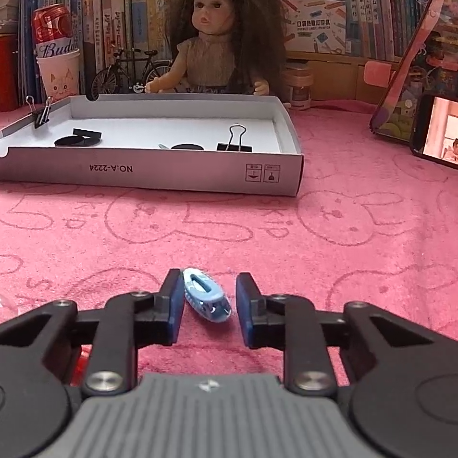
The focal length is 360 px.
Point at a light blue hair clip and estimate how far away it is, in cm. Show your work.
Position in the image: (205, 297)
Opposite edges: (192, 308), (216, 283)
Size in pixels = √((216 − 192)² + (308 − 283)²) = 35 px
Actual size ≈ 1.5 cm
Depth = focal length × actual size ÷ size in pixels = 360 × 1.5 ÷ 35 = 15.4 cm
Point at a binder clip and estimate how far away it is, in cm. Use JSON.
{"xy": [40, 115], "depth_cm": 39.9}
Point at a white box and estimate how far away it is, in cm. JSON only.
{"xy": [136, 123], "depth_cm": 45.8}
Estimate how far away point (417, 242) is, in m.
0.218
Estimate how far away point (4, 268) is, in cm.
18.9
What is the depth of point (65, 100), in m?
0.471
